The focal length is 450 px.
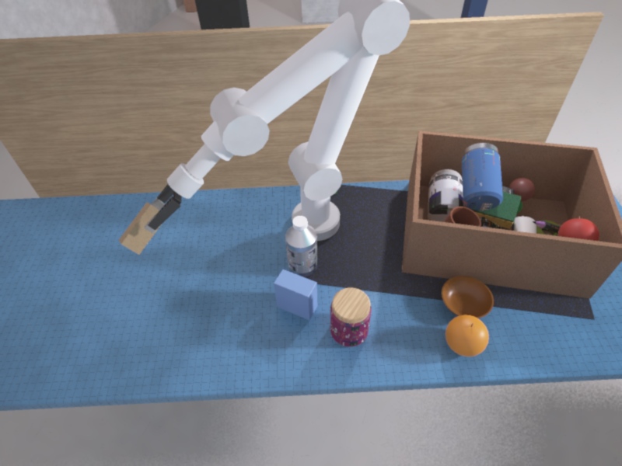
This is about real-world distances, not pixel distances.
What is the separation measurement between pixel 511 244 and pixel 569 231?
127mm

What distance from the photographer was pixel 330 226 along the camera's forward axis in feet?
3.485

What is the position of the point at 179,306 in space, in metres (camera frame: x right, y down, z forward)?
(-0.285, 0.160, 0.972)

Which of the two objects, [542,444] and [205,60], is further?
[542,444]

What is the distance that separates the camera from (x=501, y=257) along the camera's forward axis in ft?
2.991

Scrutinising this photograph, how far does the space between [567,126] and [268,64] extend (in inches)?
75.17

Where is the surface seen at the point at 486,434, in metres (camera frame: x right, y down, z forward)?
(0.551, 0.634, 1.403)

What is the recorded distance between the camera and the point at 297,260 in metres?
0.966

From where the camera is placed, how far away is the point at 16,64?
3.971 ft

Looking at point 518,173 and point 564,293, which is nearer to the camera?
point 564,293

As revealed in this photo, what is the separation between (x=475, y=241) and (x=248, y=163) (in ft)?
2.813

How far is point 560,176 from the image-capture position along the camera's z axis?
3.555 feet

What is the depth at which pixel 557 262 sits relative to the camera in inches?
35.05

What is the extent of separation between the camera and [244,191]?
47.27 inches

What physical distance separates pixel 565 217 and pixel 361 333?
2.061 ft

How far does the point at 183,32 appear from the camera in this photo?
117.6 centimetres

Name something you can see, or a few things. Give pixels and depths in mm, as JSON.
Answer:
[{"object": "bottle", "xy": [302, 248], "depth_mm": 932}, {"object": "jar", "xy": [481, 177], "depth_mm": 924}, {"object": "box", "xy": [296, 294], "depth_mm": 886}]

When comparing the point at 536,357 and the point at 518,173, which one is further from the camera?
the point at 518,173
